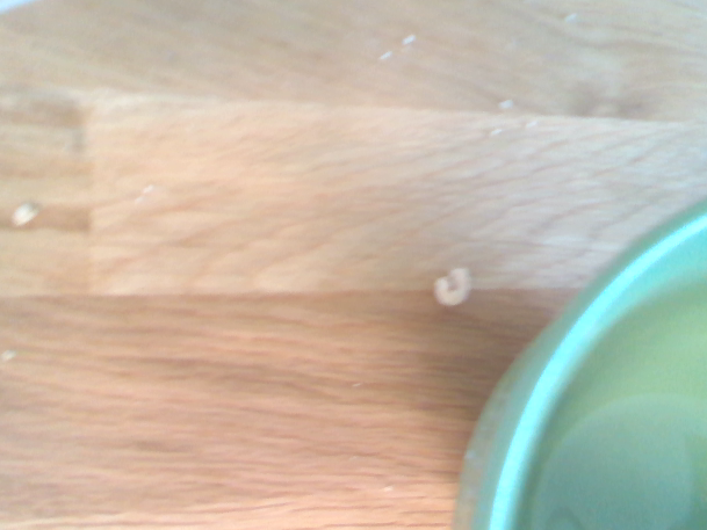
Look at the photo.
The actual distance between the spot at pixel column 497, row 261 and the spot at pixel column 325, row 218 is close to 4.9 cm.
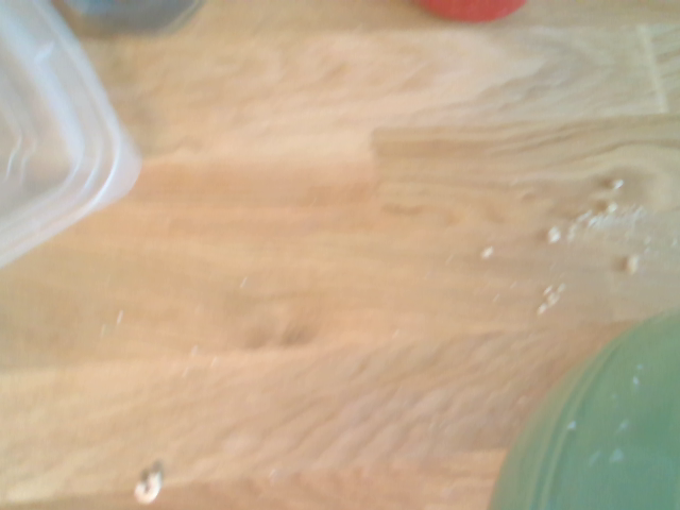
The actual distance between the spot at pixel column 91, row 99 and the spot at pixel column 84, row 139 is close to 2.1 cm.
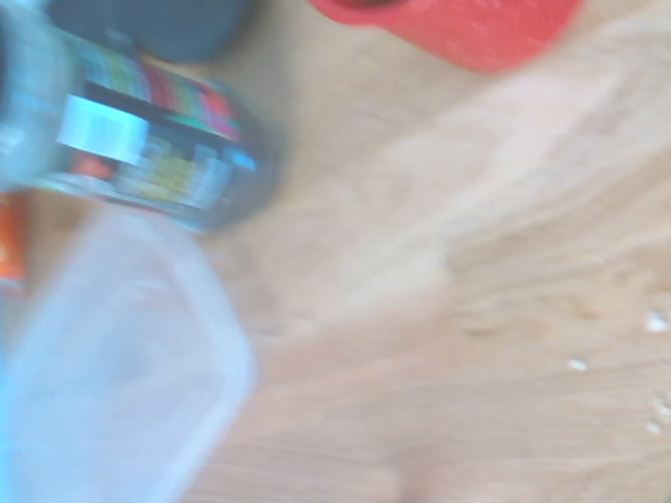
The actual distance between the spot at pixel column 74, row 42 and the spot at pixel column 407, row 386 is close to 19.1 cm.
